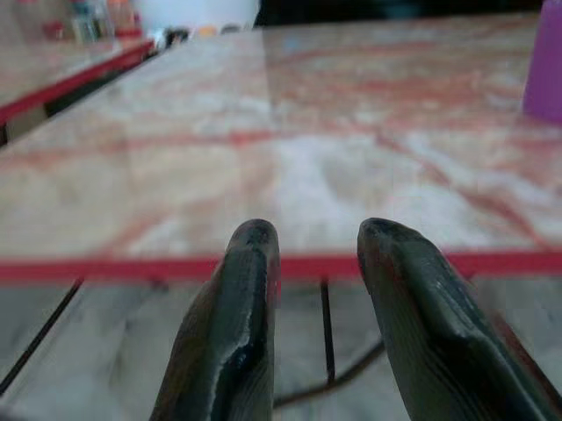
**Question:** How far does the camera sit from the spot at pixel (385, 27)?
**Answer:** 80.7 centimetres

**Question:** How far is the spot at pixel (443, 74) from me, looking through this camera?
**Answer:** 42.3 centimetres

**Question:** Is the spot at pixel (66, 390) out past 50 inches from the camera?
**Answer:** no

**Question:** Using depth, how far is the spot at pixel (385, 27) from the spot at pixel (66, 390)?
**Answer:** 118.6 centimetres

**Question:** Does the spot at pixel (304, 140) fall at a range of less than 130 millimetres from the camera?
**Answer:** no

